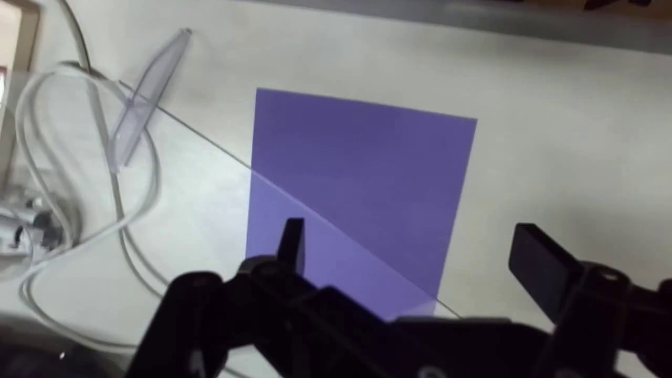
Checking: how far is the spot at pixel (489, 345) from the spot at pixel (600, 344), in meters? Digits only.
0.022
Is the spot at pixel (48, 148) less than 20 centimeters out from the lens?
No
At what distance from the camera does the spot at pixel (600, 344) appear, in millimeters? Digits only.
80
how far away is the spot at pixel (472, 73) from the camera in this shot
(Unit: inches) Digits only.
17.4
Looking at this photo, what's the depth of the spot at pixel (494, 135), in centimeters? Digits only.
45.5
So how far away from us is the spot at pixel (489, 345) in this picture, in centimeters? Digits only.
8.8
